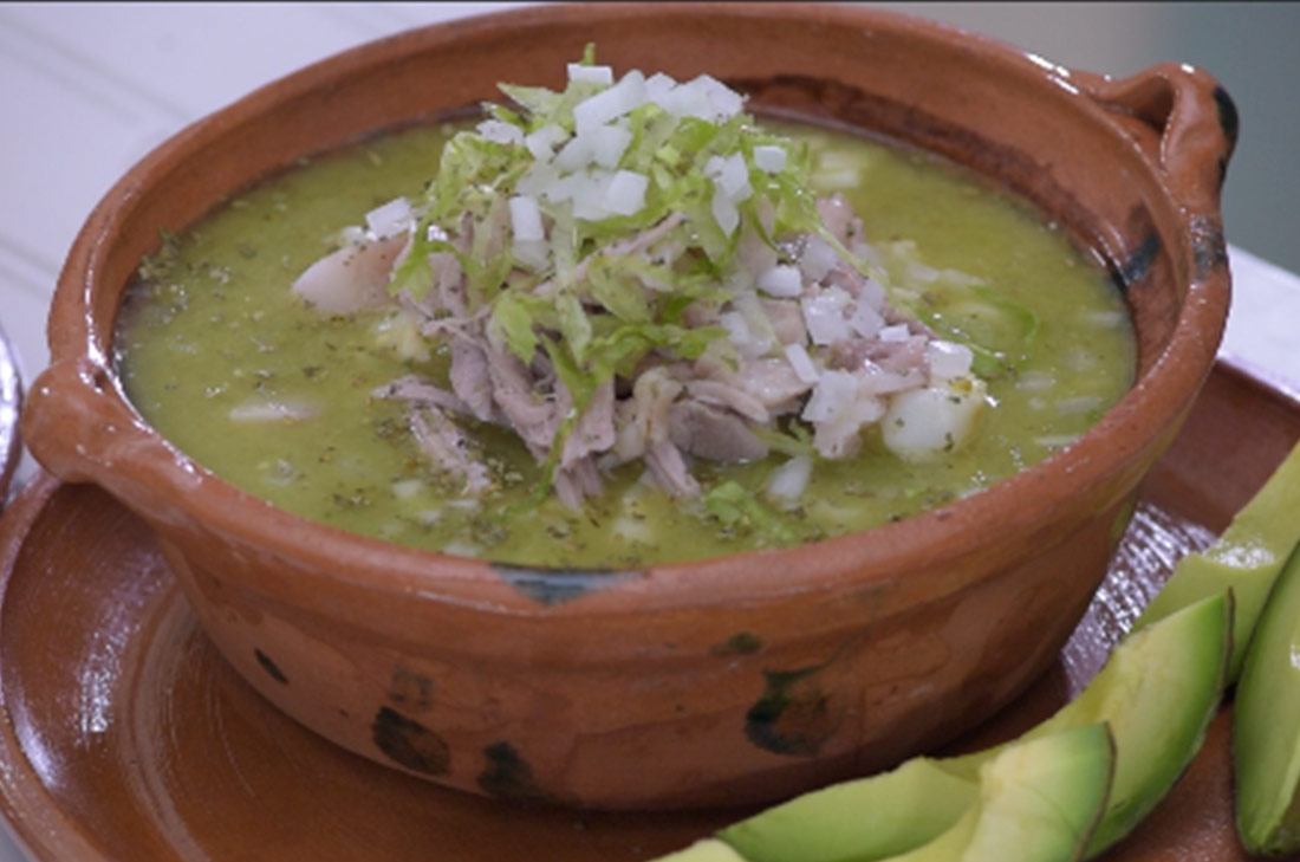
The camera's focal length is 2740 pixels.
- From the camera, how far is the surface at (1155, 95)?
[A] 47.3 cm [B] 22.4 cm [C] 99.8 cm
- [A] 47.3 cm
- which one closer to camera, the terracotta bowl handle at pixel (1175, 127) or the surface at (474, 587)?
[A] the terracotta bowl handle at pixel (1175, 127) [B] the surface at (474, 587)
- [B] the surface at (474, 587)
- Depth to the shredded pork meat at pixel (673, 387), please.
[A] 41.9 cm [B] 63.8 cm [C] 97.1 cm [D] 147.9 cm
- [A] 41.9 cm
